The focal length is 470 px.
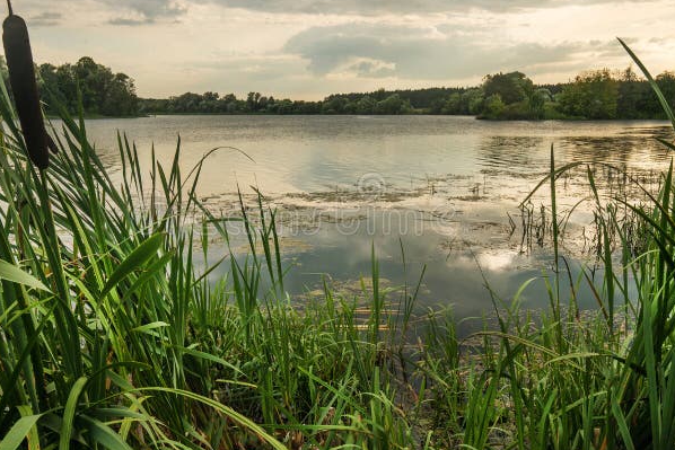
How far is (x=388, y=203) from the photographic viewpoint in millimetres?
9369

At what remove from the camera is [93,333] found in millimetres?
1085

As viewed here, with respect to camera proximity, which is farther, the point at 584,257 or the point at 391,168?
the point at 391,168

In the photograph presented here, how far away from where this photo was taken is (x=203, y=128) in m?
42.5

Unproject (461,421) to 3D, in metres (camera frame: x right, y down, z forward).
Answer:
(0.68, 1.10, 2.77)

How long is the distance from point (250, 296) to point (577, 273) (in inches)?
197

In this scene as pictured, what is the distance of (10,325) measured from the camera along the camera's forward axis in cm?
72

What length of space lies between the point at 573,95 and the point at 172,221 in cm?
5968

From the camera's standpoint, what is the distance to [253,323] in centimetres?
191

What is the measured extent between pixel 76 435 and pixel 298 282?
4.39 m

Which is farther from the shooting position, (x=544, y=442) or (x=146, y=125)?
(x=146, y=125)

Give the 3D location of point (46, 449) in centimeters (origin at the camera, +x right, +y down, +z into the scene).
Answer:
(-47, 36, 75)

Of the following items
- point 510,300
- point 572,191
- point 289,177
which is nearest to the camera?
point 510,300

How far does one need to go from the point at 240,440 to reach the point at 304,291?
3.51m

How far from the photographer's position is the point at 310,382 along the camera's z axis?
209 centimetres

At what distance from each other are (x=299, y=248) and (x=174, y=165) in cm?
466

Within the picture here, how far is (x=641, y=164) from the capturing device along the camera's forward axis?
15.3 metres

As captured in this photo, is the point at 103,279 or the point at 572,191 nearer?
the point at 103,279

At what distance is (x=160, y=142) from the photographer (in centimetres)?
2473

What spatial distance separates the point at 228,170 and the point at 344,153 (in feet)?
20.6

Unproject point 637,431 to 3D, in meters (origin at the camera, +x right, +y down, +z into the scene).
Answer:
(0.72, 0.49, 1.22)

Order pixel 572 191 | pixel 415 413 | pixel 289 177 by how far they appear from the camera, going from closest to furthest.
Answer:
pixel 415 413
pixel 572 191
pixel 289 177

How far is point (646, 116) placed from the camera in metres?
53.1
